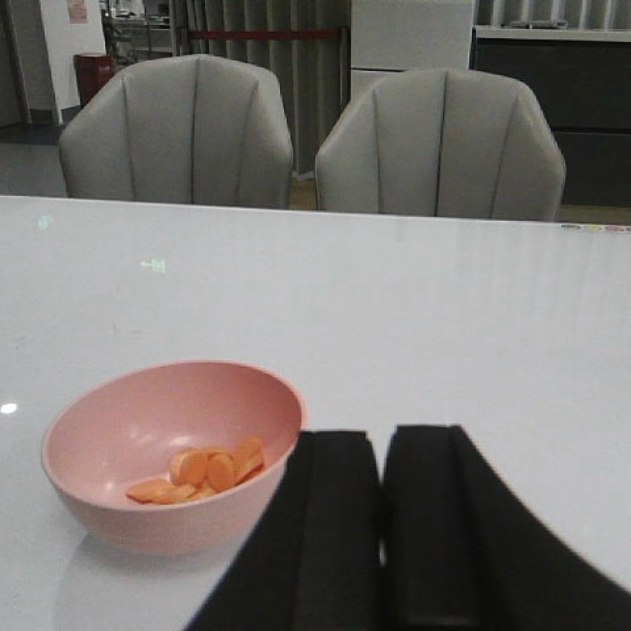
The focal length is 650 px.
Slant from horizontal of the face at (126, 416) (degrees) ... 70
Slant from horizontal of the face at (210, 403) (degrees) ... 68
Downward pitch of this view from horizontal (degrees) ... 26
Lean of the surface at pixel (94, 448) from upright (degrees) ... 26
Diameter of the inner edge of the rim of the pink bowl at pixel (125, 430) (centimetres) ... 13.1
